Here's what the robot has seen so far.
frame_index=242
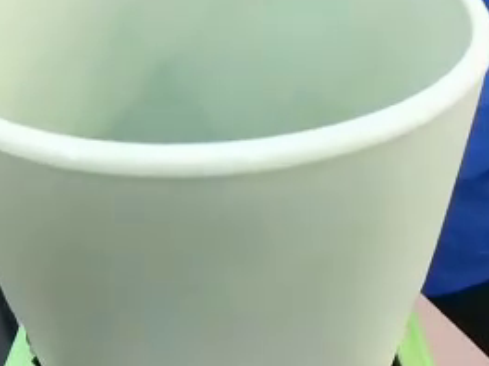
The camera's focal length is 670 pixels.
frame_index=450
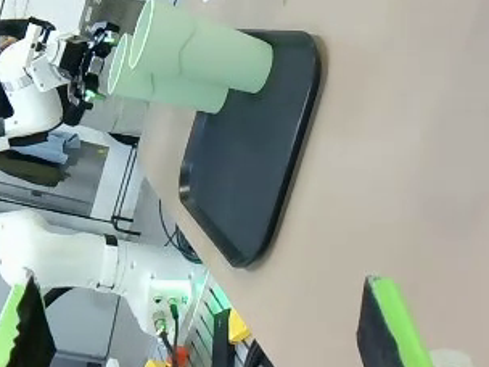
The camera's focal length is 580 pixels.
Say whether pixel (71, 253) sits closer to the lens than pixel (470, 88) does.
No
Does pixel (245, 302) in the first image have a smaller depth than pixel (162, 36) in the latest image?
Yes
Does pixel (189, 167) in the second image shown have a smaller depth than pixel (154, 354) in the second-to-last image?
No
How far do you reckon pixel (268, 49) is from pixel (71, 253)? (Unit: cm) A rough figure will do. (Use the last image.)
58 cm
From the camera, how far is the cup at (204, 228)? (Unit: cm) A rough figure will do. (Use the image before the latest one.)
6 cm
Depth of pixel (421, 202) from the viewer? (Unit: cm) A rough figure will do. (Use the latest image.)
40 cm
